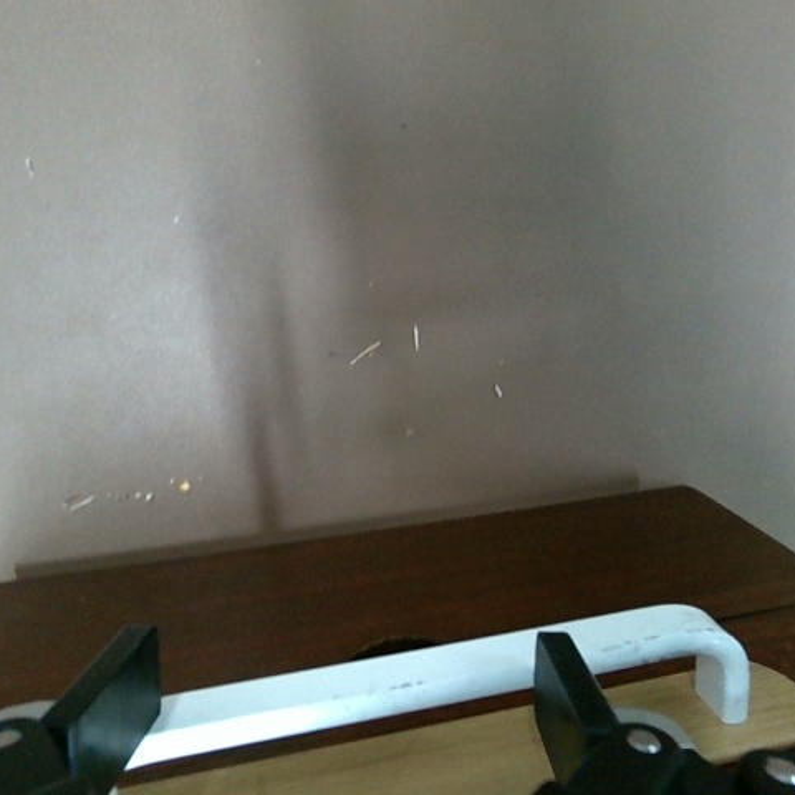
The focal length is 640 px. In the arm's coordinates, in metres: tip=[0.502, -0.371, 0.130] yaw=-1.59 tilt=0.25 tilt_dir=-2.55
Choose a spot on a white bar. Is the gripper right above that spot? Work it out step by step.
White bar: at (226, 716)
Where the gripper would land: (347, 647)
Offset right in the picture ≈ -0.030 m
Offset up in the picture ≈ -0.005 m
Picture right, in the arm's axes = (cos(yaw), sin(yaw)) = (cos(-1.59), sin(-1.59)) = (-0.019, -1.000)
Picture up, in the arm's axes = (-sin(yaw), cos(yaw)) = (1.000, -0.019)
Move = offset right * picture right + offset up * picture up = -0.030 * (-0.019, -1.000) + (-0.005) * (1.000, -0.019) = (-0.004, 0.030) m
Goal = tip + move = (0.502, -0.371) + (-0.004, 0.030) = (0.498, -0.341) m
Length of the move = sqrt((-0.004)^2 + 0.030^2) = 0.030 m
Lined up (within 0.02 m)? 0.030 >= 0.02, so no
